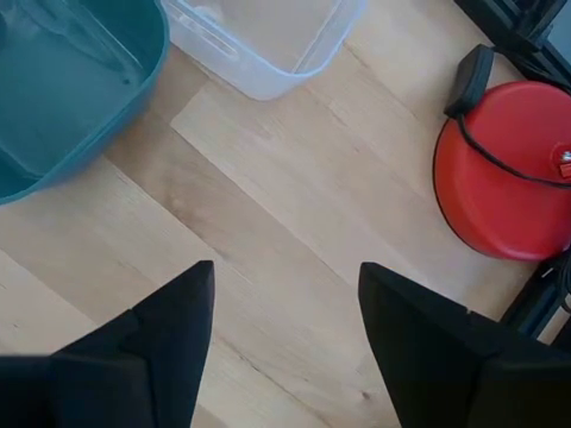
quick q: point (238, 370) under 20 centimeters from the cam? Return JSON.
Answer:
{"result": false}
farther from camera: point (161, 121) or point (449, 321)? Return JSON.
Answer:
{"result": "point (161, 121)"}
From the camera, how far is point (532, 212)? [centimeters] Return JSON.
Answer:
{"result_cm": 32.3}
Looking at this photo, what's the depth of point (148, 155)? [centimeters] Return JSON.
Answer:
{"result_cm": 27.2}
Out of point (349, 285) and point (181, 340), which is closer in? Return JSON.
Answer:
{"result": "point (181, 340)"}
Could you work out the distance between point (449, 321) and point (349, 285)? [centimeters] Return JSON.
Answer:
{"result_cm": 24.3}
